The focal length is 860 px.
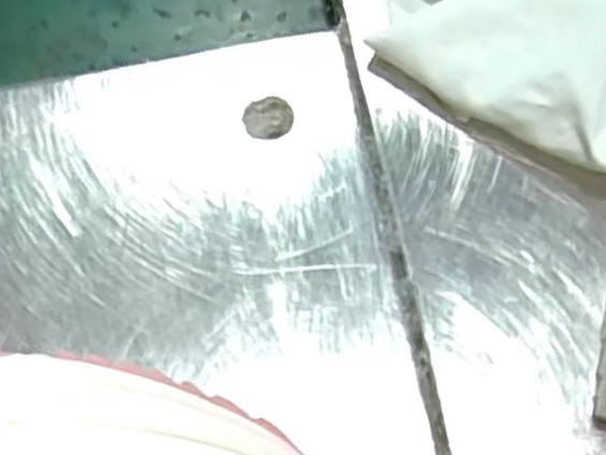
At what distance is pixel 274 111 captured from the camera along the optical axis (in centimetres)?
31.8

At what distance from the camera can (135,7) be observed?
0.380 m

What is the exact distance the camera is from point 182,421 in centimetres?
19.1

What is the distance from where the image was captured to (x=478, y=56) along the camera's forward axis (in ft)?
0.992

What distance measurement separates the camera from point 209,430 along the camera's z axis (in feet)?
0.632

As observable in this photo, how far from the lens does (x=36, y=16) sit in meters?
0.379

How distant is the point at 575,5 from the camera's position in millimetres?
298

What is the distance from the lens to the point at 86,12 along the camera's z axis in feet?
1.243

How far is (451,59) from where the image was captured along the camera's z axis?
305 mm
